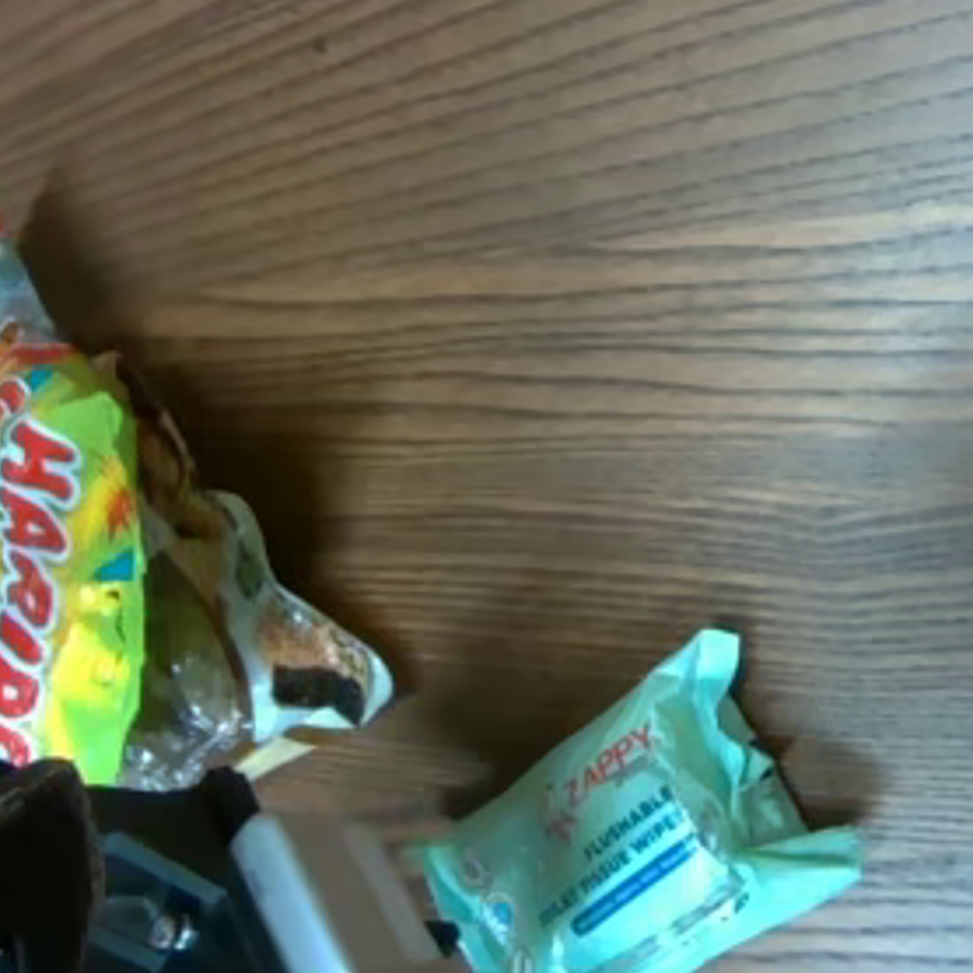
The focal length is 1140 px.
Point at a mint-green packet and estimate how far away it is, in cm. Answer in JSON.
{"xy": [642, 855], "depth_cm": 27.9}
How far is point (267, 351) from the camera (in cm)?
35.3
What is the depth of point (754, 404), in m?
0.294
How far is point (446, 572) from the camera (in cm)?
33.7
